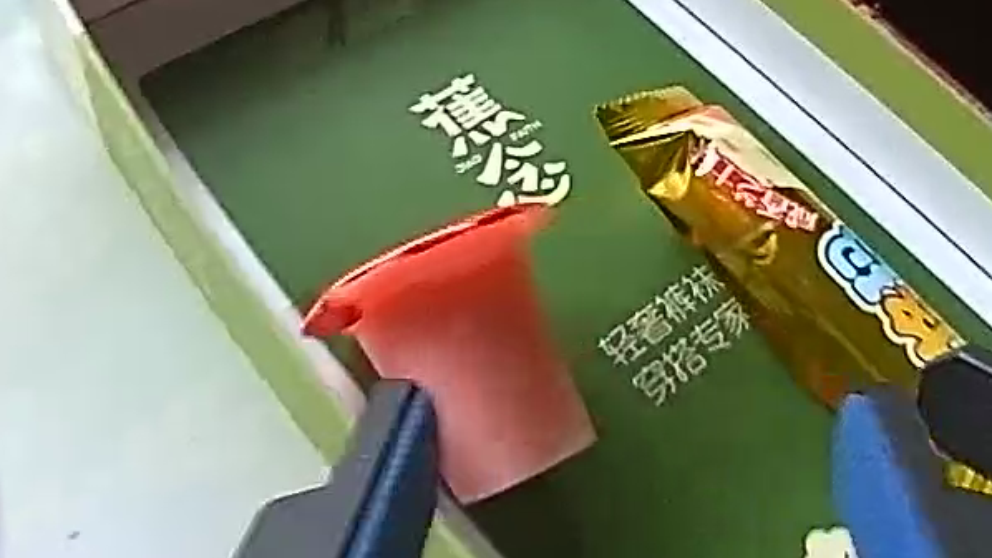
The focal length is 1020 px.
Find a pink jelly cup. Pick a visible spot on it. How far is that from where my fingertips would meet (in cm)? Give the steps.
Where the fingertips would meet: pixel (626, 415), depth ~ 13.1 cm
Pink jelly cup: pixel (448, 311), depth ~ 16.2 cm
Ahead = object depth - fingertip depth = 16.2 - 13.1 = 3.1 cm
Right of the fingertips ~ -2.9 cm
Down from the fingertips ~ -0.9 cm
Distance = sqrt(ahead**2 + right**2 + down**2) = sqrt(3.1**2 + (-2.9)**2 + (-0.9)**2) = 4.3 cm
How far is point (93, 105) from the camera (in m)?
0.192
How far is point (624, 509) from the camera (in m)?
0.184
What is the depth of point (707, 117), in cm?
22.4
